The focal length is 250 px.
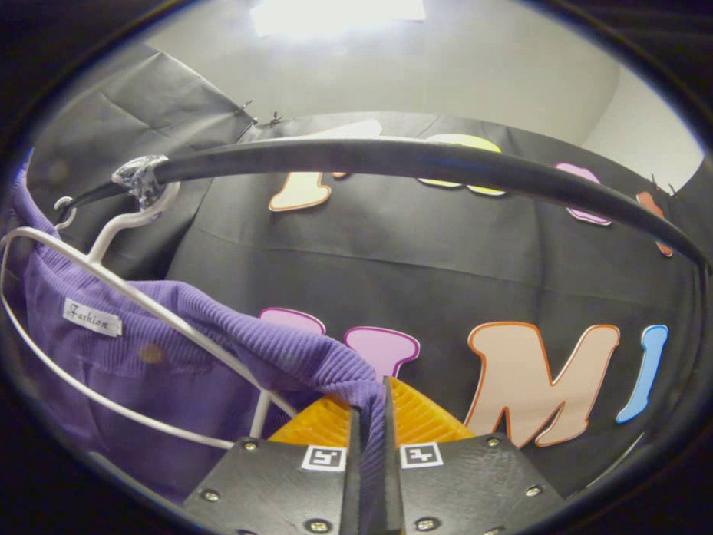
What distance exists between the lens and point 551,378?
0.266 m

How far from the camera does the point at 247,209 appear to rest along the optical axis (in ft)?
1.872

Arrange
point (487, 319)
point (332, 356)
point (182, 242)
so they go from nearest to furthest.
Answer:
1. point (332, 356)
2. point (487, 319)
3. point (182, 242)

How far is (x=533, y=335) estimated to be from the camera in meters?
0.294

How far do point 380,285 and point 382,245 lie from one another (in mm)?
87

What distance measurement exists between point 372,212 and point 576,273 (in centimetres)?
44.5

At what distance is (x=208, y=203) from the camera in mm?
583

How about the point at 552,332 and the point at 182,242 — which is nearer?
the point at 552,332

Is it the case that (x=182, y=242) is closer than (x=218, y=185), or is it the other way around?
(x=182, y=242)

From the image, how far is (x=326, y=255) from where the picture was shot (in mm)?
463

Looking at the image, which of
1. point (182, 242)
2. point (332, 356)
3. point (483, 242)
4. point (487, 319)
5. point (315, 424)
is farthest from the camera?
point (182, 242)

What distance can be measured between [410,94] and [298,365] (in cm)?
99.5

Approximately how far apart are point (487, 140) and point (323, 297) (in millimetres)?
639

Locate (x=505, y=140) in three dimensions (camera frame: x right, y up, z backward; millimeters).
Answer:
(422, 426, -519)

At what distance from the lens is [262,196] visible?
0.579m

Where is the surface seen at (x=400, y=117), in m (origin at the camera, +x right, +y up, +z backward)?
(0.134, 0.557, -0.647)

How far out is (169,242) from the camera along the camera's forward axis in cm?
50.1

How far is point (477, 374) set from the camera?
31.4cm

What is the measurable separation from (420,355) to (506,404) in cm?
17.7

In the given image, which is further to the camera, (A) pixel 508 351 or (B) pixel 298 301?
(B) pixel 298 301

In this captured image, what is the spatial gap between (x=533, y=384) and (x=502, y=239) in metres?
0.301

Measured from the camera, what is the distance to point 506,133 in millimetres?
534

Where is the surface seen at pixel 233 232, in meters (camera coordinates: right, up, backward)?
(-0.302, 0.098, -0.542)
